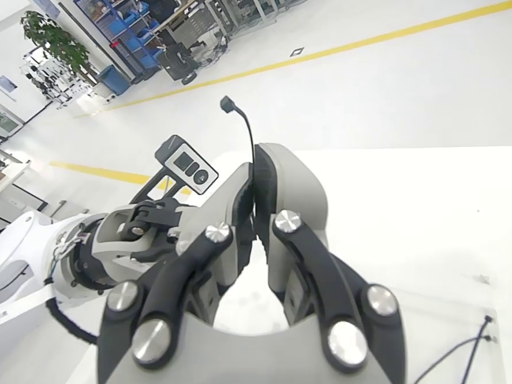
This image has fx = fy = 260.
What's the z-distance of the potted plant from the camera? Roughly is fine.

15 feet

Width of the potted plant greater than 0.8 feet? (Y/N)

Y

